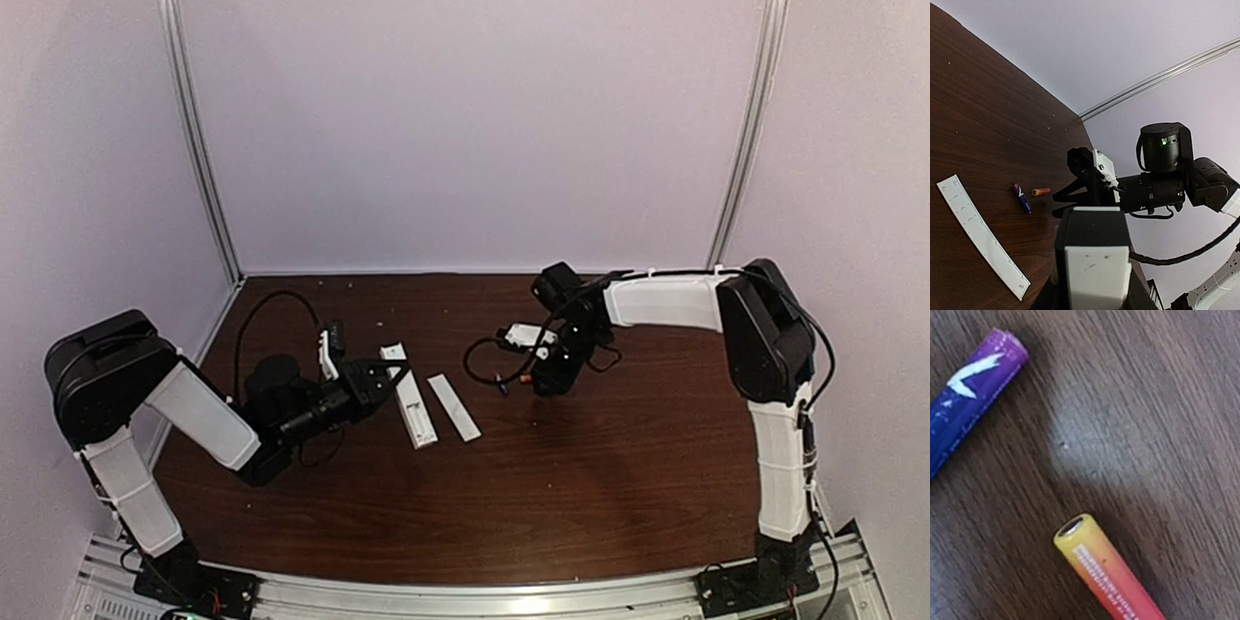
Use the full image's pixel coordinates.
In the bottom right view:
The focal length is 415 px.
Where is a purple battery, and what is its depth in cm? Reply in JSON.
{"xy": [952, 415], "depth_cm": 8.4}
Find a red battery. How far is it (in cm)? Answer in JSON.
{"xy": [1118, 590], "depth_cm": 9.3}
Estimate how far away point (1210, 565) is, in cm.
10.3
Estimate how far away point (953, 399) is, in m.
0.083
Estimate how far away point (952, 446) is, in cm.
8.7
